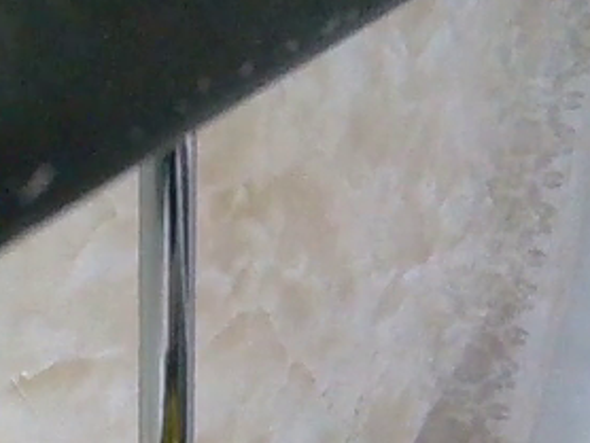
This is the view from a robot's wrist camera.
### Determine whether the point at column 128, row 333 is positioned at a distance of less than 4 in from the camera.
No

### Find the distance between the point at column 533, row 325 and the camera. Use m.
Approximately 0.509 m

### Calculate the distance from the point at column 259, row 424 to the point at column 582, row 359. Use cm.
Approximately 46.8 cm

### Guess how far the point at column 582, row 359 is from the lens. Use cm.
Approximately 64.3 cm

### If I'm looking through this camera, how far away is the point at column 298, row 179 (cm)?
Approximately 22.5 cm

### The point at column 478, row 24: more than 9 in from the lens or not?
Yes

